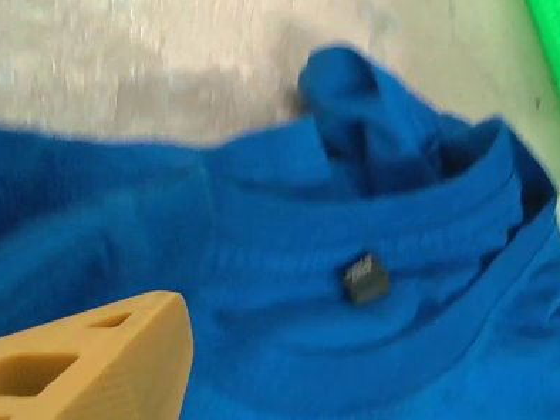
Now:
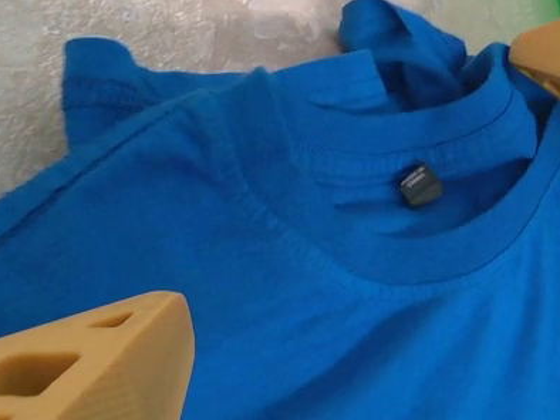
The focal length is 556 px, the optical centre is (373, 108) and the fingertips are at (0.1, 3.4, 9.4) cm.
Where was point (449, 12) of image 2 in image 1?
[406, 34]
